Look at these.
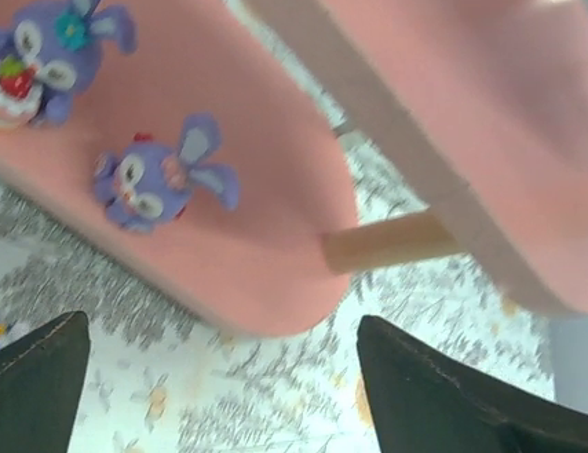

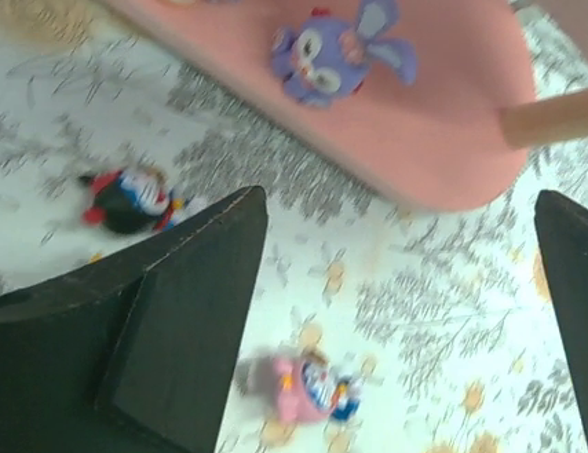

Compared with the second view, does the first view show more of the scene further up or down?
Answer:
Up
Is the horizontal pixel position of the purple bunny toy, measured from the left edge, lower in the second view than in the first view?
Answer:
No
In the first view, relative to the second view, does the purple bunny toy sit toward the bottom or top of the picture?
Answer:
Bottom
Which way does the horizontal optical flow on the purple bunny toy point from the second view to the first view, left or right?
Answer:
Left
